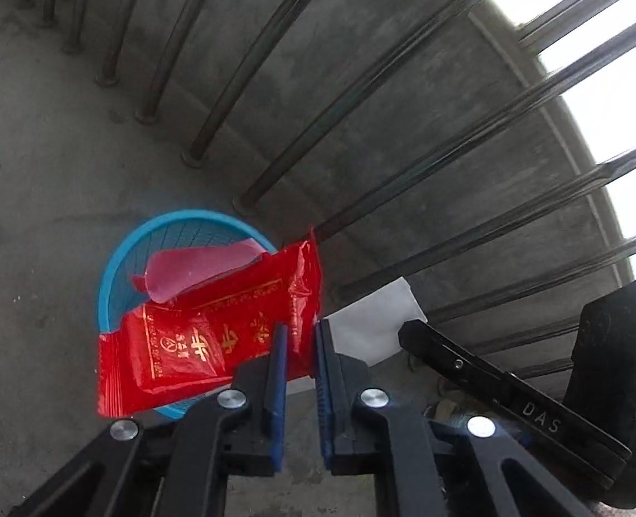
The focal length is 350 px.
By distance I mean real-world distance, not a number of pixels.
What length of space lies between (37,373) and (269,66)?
668mm

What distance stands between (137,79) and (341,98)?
0.478 metres

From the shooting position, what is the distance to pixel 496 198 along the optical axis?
60.8 centimetres

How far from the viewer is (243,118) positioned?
0.689m

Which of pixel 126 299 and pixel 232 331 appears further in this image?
pixel 126 299

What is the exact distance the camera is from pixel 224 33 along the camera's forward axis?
1.780ft

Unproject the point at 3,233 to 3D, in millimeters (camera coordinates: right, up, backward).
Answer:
(-518, 37, -390)

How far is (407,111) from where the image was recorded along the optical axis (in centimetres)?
55.6

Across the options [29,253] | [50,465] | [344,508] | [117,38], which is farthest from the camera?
[344,508]

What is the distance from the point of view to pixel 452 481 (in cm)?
6.4

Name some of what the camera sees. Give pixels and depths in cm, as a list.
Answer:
- red foil wrapper [205, 339]: 14.3 cm
- pink sheet [194, 271]: 15.0 cm

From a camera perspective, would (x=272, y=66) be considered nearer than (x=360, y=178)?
Yes

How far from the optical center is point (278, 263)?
0.152 m

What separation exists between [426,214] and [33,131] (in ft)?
2.721

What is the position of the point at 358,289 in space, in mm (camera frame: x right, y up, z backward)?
(88, -67, -747)

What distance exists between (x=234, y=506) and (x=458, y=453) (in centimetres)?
60.8

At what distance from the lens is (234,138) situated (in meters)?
0.733

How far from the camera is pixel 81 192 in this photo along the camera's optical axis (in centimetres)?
50.1
